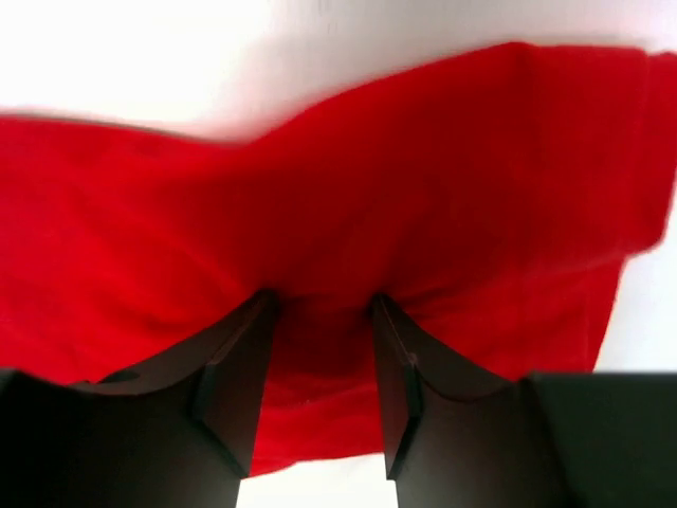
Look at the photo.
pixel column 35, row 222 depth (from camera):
12.9 cm.
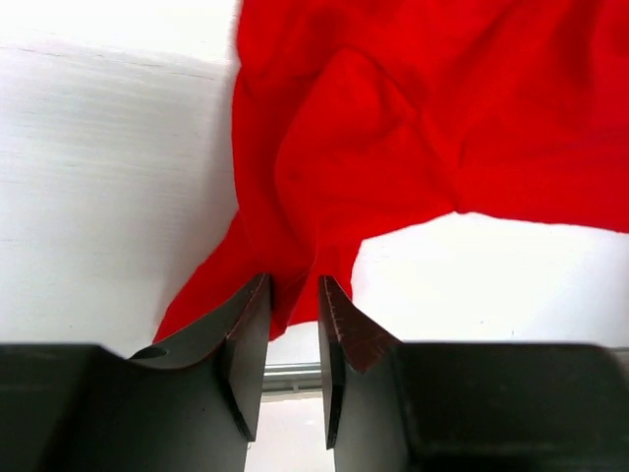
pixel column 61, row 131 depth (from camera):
15.3 cm.
